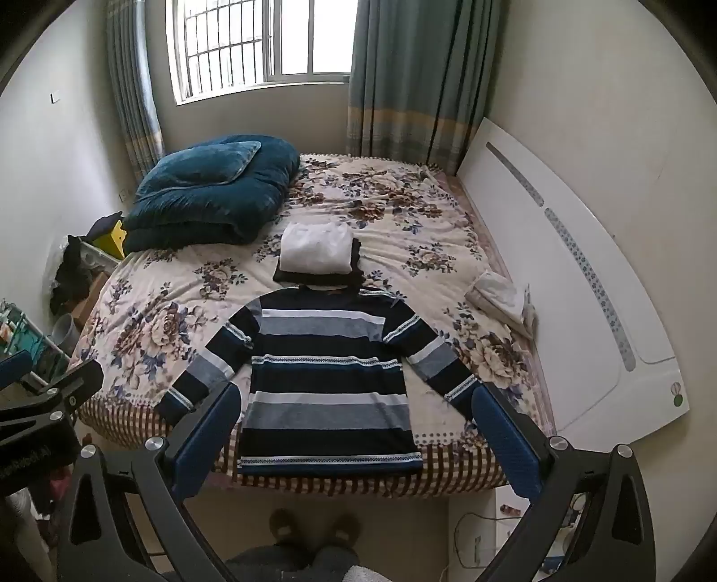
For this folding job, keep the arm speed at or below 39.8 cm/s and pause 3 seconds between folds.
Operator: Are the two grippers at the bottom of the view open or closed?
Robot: They appear closed
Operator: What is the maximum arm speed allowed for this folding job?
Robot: The maximum arm speed allowed is 39.8 cm/s.
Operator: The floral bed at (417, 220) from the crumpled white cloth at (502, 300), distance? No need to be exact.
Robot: 0.56m
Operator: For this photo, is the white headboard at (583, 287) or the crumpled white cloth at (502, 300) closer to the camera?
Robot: the white headboard
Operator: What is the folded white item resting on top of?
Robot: A folded black item
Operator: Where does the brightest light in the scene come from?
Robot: The brightest light comes from the window at the back of the room.
